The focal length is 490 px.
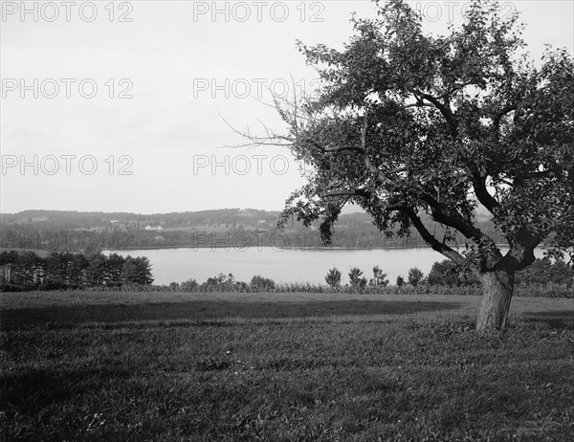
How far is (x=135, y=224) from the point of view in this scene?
194 ft

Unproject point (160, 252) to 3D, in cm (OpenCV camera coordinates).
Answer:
(-1509, 370, 5838)

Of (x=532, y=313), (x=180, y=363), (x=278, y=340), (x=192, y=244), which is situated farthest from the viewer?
(x=192, y=244)

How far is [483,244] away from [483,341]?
224 centimetres

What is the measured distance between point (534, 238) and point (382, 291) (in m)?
22.0

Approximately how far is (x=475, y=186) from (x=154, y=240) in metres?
50.0

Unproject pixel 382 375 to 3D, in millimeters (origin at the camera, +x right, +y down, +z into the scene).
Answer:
(1506, 2444, 7758)

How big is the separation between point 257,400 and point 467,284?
36762 millimetres

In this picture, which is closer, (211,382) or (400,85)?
(211,382)

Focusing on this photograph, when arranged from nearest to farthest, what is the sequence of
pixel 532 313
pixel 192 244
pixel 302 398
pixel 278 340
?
1. pixel 302 398
2. pixel 278 340
3. pixel 532 313
4. pixel 192 244

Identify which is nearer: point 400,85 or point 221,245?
point 400,85

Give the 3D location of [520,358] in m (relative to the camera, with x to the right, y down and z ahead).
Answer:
(4.67, 2.74, 9.78)

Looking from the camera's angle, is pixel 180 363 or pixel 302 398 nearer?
pixel 302 398

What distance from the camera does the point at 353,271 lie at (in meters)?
47.5

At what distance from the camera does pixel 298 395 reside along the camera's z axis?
6.70 metres

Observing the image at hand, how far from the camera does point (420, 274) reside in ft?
159

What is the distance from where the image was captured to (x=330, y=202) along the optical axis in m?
13.9

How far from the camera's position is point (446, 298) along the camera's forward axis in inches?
1169

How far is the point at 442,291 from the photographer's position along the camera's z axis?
34281mm

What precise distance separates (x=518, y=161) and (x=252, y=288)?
23966mm

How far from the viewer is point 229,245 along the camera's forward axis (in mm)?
55000

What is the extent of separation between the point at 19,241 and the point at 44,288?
11324 mm

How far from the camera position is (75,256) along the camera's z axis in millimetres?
40500
